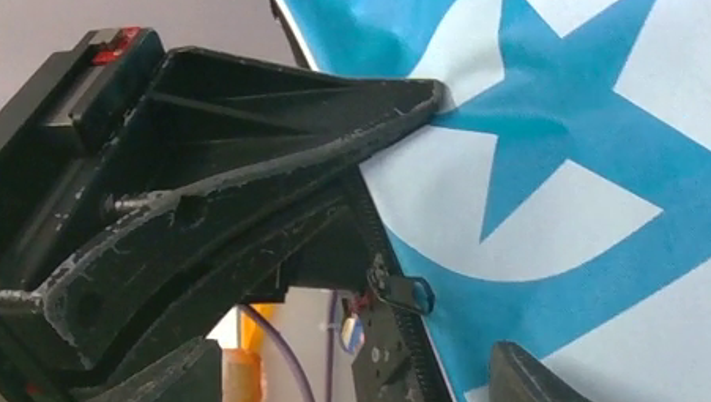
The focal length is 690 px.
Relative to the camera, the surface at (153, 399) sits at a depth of 102 mm.
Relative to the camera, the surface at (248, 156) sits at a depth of 187 mm.
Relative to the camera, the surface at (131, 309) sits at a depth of 154 mm.
